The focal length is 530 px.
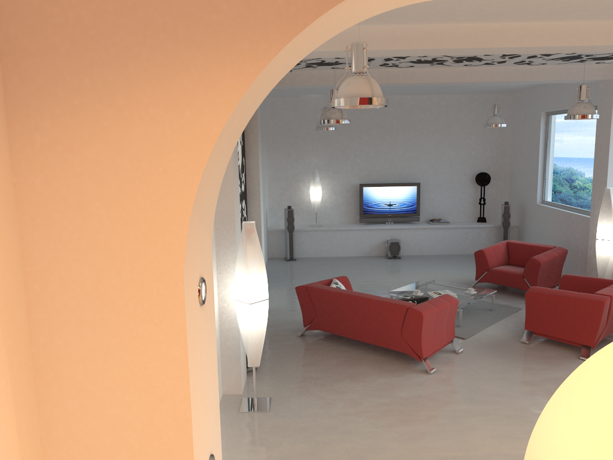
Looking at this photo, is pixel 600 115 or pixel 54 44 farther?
pixel 600 115

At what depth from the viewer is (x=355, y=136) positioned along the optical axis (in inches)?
470

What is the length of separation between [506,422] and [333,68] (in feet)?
16.3

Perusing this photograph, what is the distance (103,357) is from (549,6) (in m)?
4.16

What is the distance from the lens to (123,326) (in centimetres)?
168

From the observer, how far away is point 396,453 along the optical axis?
4.28m

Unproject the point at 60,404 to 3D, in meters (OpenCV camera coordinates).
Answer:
(-0.80, 0.57, 1.72)

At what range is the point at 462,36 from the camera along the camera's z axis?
4.79 meters

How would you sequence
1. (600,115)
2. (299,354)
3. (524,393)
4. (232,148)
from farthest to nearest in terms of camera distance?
(600,115)
(299,354)
(524,393)
(232,148)

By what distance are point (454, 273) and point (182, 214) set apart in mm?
9061

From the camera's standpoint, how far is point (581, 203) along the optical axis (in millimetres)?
9176

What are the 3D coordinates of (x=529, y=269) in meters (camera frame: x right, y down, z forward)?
(3.44, 0.61, 8.19)

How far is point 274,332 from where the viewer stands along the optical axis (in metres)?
7.07

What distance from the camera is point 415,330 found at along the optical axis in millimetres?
5696

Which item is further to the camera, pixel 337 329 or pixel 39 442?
pixel 337 329

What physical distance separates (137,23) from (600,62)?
297 inches

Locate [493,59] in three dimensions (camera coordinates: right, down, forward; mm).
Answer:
(2414, -2198, 6852)

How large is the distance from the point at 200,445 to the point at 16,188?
3.44 feet

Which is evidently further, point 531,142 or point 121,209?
point 531,142

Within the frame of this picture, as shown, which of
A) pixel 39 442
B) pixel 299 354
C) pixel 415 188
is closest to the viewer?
pixel 39 442

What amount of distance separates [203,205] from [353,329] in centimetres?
473

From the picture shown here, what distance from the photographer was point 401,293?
7735 mm

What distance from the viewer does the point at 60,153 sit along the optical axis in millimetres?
1594
